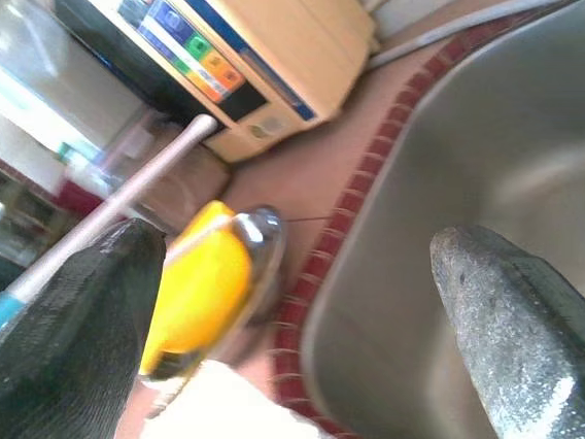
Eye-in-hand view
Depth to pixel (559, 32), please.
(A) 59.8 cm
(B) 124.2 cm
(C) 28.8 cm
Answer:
(C) 28.8 cm
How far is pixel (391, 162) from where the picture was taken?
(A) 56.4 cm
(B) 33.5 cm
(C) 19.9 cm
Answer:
(B) 33.5 cm
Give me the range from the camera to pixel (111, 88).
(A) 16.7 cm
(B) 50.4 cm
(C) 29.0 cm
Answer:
(B) 50.4 cm
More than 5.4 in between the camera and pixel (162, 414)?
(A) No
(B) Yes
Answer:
(B) Yes
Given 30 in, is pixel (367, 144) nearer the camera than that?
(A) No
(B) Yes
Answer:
(B) Yes
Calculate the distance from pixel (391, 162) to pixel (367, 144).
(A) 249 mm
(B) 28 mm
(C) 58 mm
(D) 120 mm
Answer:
(B) 28 mm
